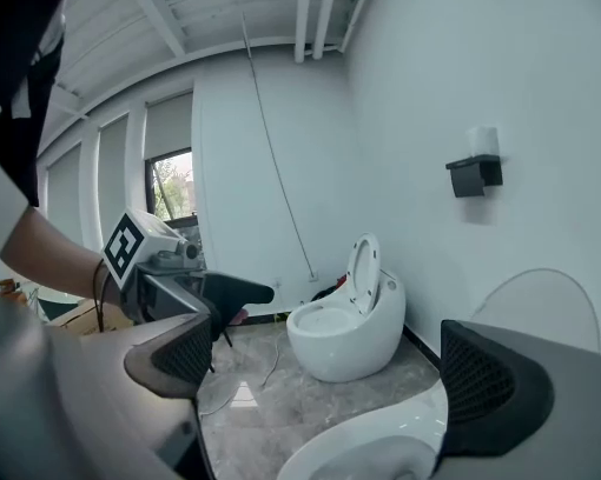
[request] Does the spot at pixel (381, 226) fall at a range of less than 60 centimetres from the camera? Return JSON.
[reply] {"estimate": false}
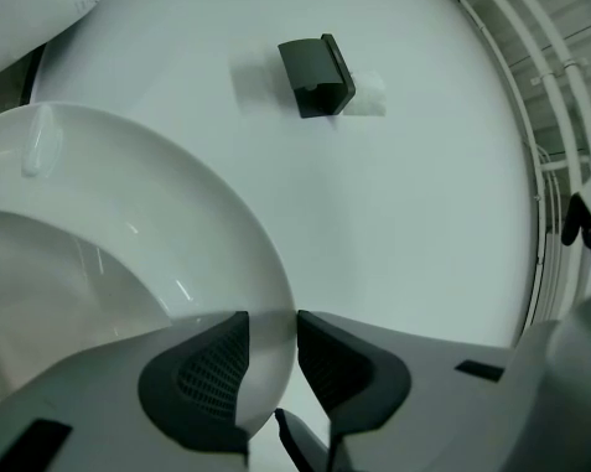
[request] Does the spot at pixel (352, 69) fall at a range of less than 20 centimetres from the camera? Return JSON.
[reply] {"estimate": false}
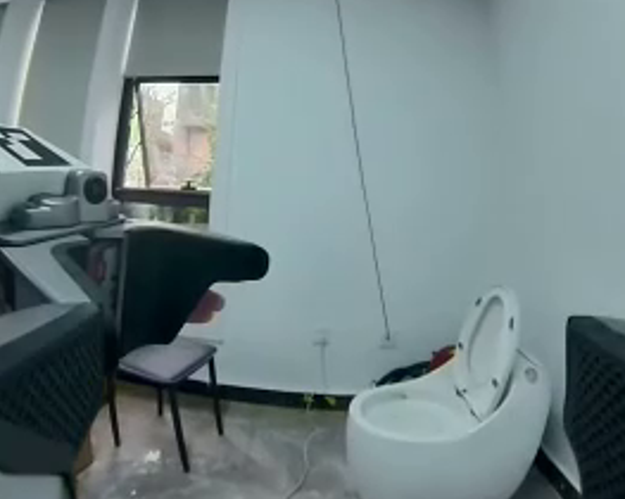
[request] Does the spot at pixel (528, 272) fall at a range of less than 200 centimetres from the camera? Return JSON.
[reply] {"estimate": true}
